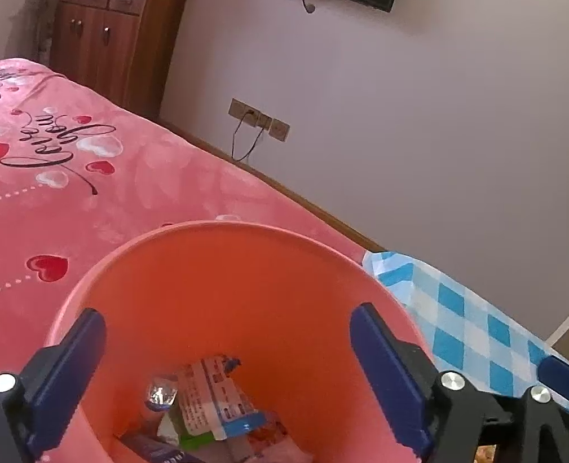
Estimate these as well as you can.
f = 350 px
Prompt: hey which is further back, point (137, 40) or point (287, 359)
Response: point (137, 40)

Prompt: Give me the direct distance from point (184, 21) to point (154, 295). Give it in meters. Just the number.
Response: 1.88

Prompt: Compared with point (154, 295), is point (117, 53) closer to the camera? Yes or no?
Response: No

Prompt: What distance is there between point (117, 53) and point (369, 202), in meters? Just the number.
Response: 1.50

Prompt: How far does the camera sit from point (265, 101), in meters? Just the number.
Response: 1.62

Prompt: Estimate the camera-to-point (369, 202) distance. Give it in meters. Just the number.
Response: 1.60

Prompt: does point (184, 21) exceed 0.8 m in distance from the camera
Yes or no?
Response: Yes

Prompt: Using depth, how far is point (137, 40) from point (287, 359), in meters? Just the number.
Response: 1.73

